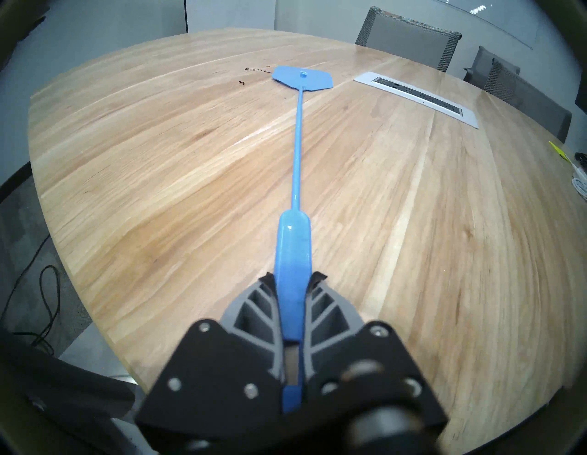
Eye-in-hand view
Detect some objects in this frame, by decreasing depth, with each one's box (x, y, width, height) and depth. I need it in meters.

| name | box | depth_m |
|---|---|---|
| gray mesh chair | [463, 46, 57, 43] | 1.595 |
| gray mesh chair | [355, 6, 107, 66] | 0.809 |

